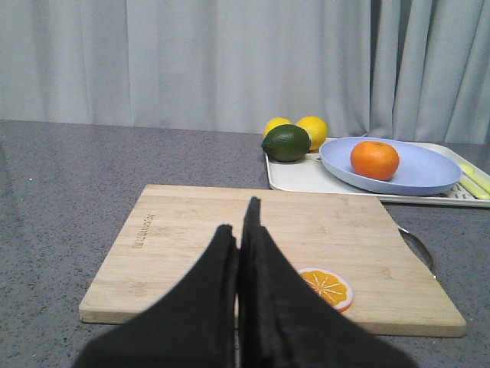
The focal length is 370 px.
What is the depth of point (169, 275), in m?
0.359
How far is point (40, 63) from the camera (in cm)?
78.5
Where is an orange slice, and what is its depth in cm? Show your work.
Position in the image: (332, 287)
Edges: (311, 267), (349, 305)
Span in the image = √((349 - 311)² + (305 - 267)²) = 54 px
True span ≈ 5.3 cm
Distance from the camera = focal length · true span / span in the image = 370 · 5.3 / 54 = 36.3 cm
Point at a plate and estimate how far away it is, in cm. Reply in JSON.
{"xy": [426, 172], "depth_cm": 65.8}
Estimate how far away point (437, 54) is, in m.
0.793
